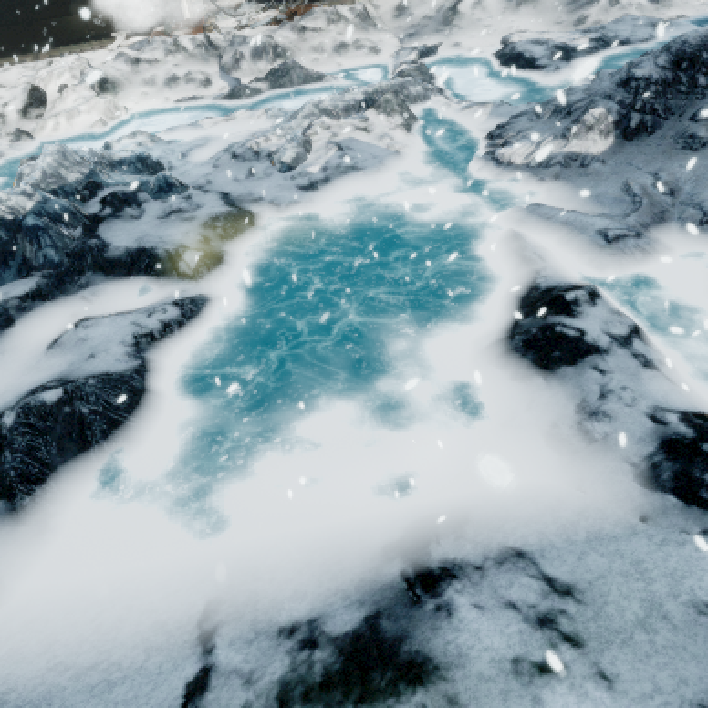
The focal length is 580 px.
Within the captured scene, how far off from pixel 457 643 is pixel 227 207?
6710 mm

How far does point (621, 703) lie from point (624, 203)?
6218 mm

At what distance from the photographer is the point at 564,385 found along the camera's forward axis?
5133 millimetres

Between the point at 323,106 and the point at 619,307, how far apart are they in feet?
25.6

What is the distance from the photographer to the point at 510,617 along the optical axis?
134 inches

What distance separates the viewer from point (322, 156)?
9.97m

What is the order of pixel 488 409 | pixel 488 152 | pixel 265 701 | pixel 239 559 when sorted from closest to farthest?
pixel 265 701 → pixel 239 559 → pixel 488 409 → pixel 488 152

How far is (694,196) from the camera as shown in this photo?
7.38 m

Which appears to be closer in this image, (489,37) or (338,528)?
(338,528)

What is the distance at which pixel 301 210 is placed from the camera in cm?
872

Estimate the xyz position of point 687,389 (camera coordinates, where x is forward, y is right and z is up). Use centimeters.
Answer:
(513, 271, -29)

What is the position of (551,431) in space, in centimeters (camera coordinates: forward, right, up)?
(485, 155, -61)

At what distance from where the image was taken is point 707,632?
3.24 meters

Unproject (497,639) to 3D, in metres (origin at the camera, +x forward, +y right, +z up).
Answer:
(3.27, 0.75, -1.53)

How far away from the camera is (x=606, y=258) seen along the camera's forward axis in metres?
6.79

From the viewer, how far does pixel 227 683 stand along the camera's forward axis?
326 centimetres

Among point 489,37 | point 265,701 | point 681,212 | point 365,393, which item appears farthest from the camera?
point 489,37

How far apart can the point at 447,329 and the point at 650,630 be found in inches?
138

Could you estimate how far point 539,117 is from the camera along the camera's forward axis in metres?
9.76

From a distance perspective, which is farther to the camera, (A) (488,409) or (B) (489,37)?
(B) (489,37)

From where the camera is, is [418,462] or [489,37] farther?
[489,37]

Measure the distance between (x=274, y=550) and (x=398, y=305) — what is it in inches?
136

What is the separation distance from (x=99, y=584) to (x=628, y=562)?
11.5 feet
